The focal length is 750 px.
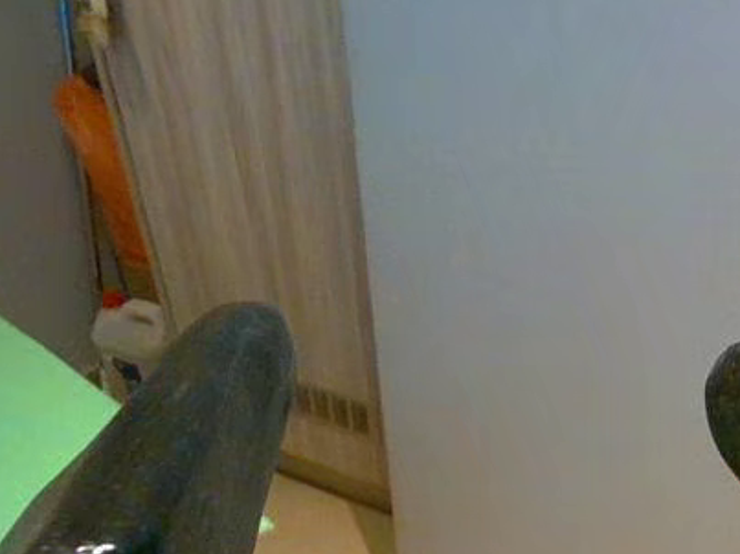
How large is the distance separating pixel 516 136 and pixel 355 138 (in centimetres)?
14.7

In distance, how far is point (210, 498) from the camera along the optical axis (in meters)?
0.070

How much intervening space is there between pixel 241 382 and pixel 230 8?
791mm

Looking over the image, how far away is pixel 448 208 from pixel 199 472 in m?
0.528

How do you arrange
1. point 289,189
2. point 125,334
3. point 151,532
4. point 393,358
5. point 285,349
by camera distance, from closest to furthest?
point 151,532 < point 285,349 < point 393,358 < point 289,189 < point 125,334

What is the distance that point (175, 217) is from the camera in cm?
97.7

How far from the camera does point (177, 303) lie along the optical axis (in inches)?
41.25

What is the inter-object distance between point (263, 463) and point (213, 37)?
0.810 m

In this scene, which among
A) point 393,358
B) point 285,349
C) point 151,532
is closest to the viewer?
point 151,532

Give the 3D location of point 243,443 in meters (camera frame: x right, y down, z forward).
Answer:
(-0.013, 0.017, 0.079)

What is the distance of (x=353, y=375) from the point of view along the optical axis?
2.986 feet

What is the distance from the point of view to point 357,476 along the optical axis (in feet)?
3.260

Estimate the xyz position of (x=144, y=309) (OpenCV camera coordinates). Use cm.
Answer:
(-32.6, 4.9, 113.1)

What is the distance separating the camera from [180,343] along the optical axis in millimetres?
86

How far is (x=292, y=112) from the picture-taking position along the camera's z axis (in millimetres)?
811

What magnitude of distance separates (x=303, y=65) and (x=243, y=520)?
741 mm

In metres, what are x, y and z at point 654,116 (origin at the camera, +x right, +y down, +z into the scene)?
(0.177, -0.100, 0.454)

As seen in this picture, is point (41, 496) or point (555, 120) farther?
point (555, 120)

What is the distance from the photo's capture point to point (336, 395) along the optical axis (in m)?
0.942

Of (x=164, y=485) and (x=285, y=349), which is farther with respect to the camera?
(x=285, y=349)

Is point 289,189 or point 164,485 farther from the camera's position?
point 289,189

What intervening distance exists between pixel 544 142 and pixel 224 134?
46.9 centimetres

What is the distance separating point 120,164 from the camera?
3.519 ft
